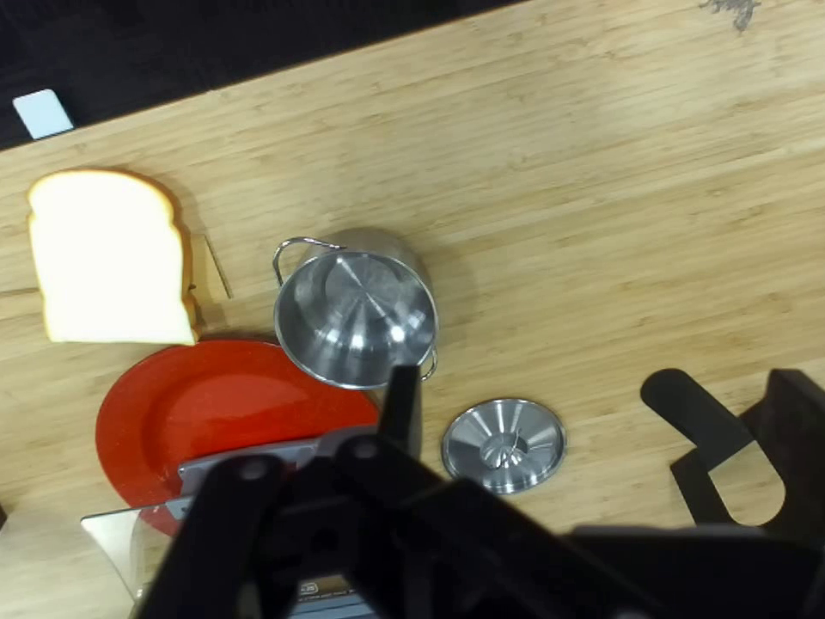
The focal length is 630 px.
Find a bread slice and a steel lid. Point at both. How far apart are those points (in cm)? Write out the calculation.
Bread slice: pixel (111, 257), depth ≈ 47.2 cm
Steel lid: pixel (504, 445), depth ≈ 61.6 cm
Gap across the image ≈ 34.5 cm
Depth gap = 61.6 − 47.2 = 14.4 cm
Total distance = √(gap across the image² + depth gap²) = √(34.5² + 14.4²) = 37.4 cm
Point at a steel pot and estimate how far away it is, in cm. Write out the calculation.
Location: (356, 323)
Edge pixels: (342, 231), (366, 389)
Size in the image = √((366 − 342)² + (389 − 231)²) = 160 px
True size ≈ 12.7 cm
Distance from the camera = focal length × true size ÷ size in the image = 630 × 12.7 ÷ 160 = 50.0 cm
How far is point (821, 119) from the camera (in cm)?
47.4
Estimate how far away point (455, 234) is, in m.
0.51
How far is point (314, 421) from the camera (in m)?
0.59
